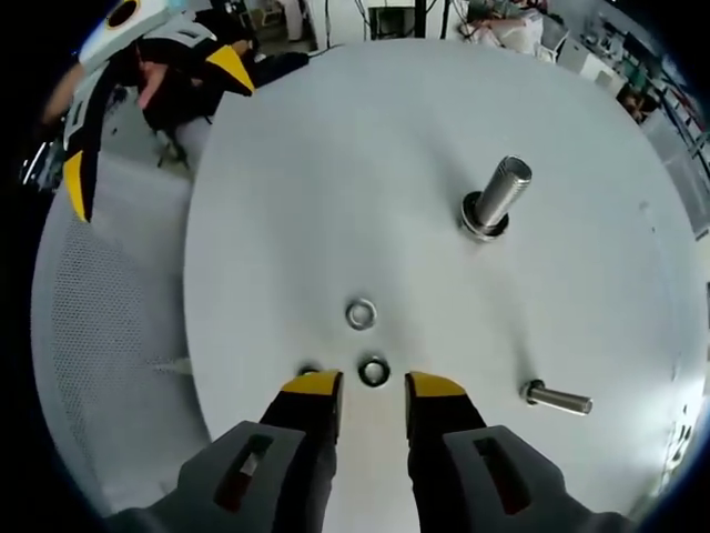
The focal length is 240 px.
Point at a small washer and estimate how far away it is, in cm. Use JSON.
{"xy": [361, 313], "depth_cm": 14.4}
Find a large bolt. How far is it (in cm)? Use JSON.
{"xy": [484, 210], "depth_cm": 12.6}
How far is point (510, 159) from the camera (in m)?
0.093
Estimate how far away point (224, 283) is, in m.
0.159
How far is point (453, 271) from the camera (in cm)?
14.7
